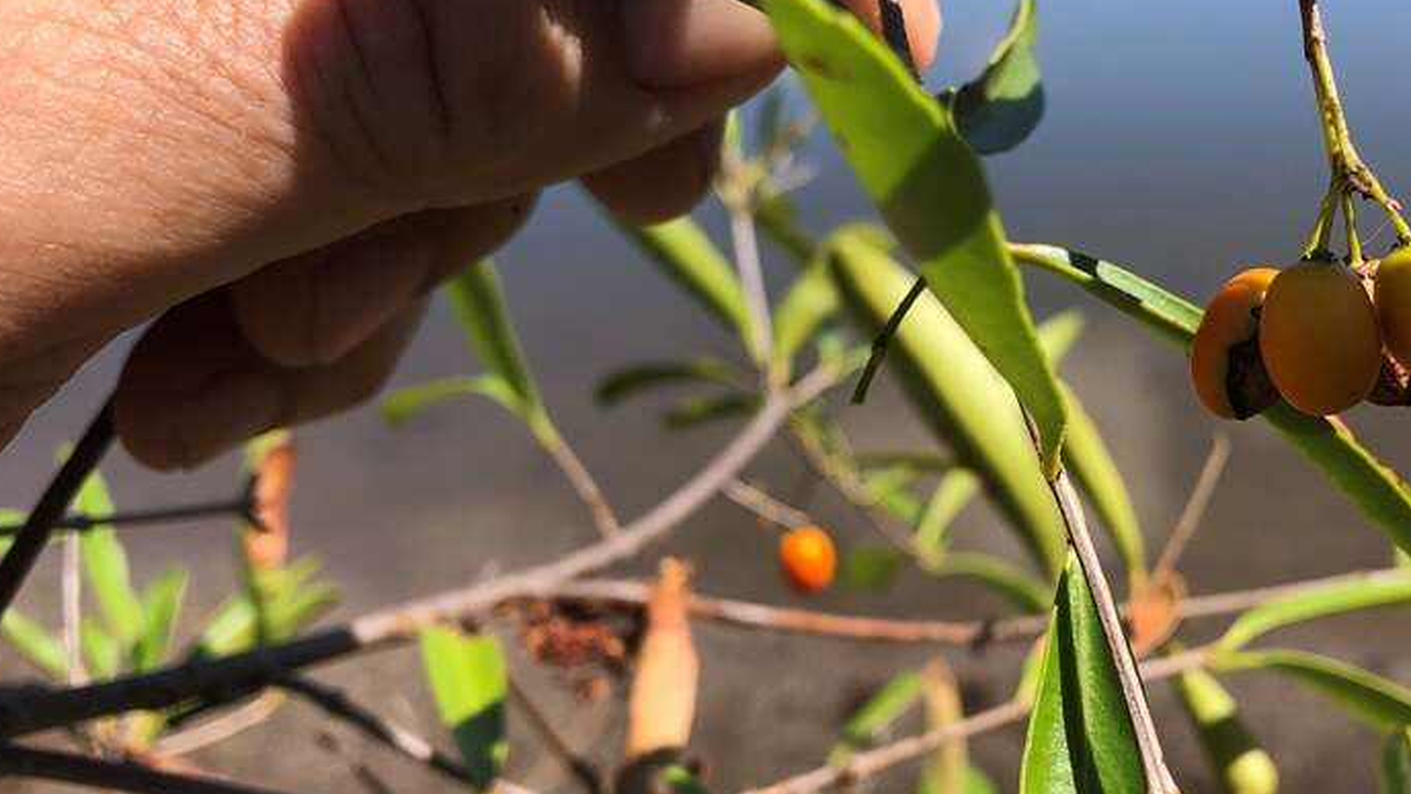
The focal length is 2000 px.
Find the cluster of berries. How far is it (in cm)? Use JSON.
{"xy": [1346, 329], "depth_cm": 14.3}
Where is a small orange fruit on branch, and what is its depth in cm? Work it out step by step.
Pixel: (1321, 337)
Edge pixels: (1311, 259), (1329, 415)
Size in pixels = sqrt((1329 - 1311)**2 + (415 - 259)**2) = 157 px
Physical size ~ 1.1 cm
Distance from the camera = focal length * physical size / size in pixels = 2000 * 1.1 / 157 = 14.0 cm
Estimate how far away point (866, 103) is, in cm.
10.7
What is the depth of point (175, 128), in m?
0.173
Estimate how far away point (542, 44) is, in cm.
18.5
